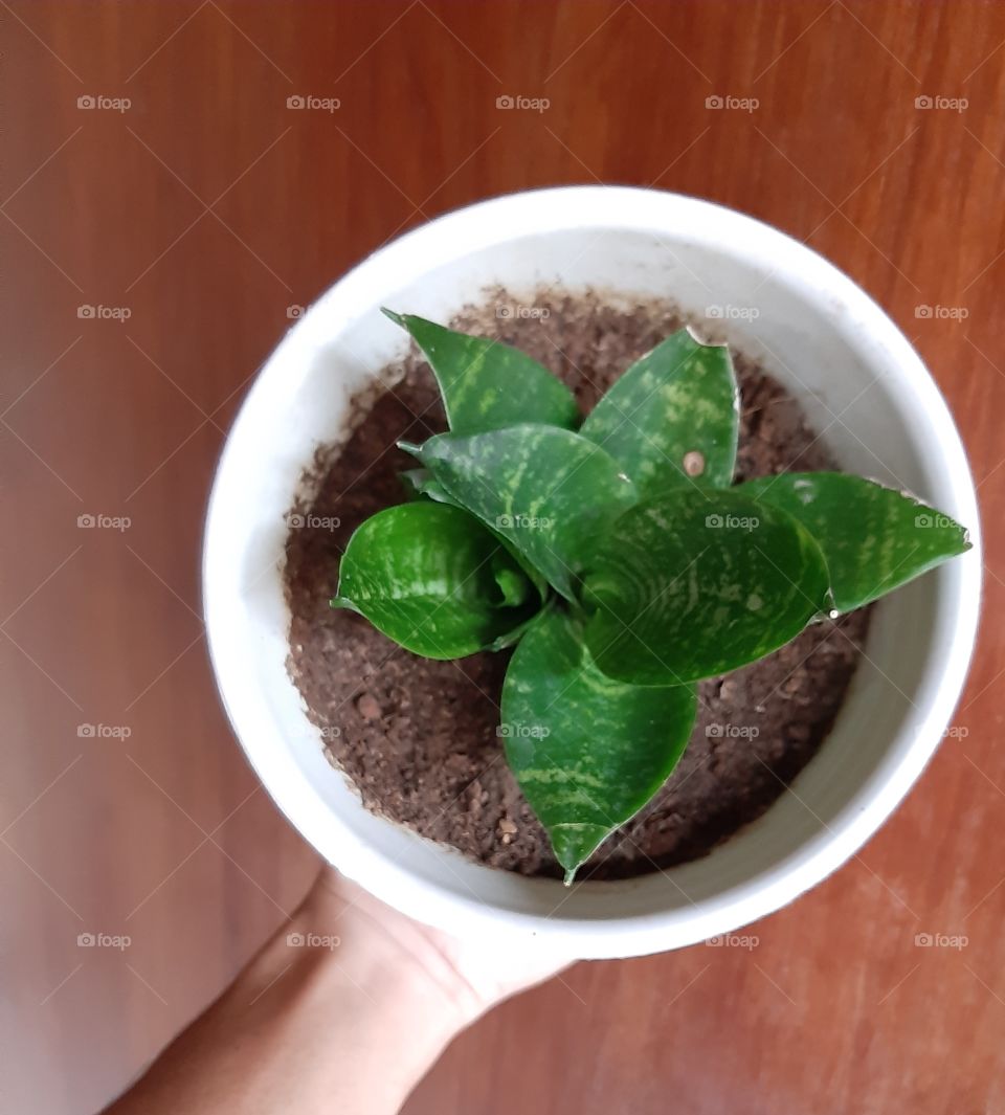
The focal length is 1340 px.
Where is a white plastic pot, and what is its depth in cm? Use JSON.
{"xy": [834, 398], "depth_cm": 33.1}
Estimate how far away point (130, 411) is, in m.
0.423
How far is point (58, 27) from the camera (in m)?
0.408
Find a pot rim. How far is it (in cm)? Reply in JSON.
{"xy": [867, 799], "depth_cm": 30.5}
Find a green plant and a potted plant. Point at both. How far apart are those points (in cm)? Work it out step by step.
Green plant: pixel (613, 561), depth ~ 28.6 cm
Potted plant: pixel (607, 561), depth ~ 28.8 cm
Gap in the image plane ~ 0.1 cm
Depth gap = 28.8 - 28.6 = 0.2 cm
Straight-line distance = sqrt(gap in the image plane**2 + depth gap**2) = sqrt(0.1**2 + 0.2**2) = 0.2 cm
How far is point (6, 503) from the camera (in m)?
0.432
